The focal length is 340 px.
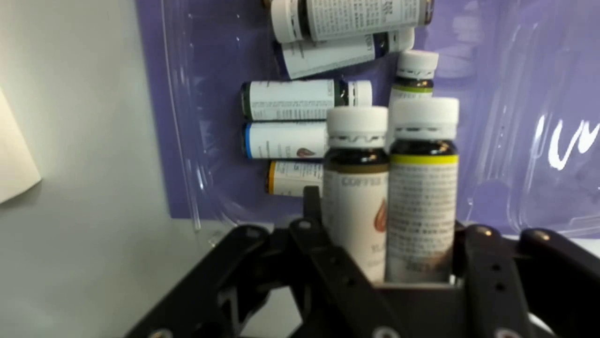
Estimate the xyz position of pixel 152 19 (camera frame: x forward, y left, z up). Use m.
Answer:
(0.214, 0.093, 0.094)

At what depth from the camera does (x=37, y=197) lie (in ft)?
0.905

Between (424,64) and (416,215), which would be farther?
(424,64)

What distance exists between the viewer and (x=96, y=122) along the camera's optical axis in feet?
0.806

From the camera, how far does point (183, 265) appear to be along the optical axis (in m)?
0.296

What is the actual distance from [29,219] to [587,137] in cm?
42.3

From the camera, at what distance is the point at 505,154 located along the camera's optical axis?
235 millimetres

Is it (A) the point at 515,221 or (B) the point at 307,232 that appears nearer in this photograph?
(B) the point at 307,232

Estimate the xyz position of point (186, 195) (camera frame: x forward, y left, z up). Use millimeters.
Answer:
(266, 89, -20)

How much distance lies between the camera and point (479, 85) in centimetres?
21.7

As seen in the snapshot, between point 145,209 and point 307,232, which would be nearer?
point 307,232

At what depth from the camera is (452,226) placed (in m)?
0.120

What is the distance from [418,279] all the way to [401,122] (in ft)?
0.179

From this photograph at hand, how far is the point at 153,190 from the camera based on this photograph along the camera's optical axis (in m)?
0.266

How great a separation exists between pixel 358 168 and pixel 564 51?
0.182m

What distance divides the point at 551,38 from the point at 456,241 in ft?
0.534

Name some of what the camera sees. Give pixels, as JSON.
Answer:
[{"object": "clear container", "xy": [215, 108]}]

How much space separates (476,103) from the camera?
0.221 m
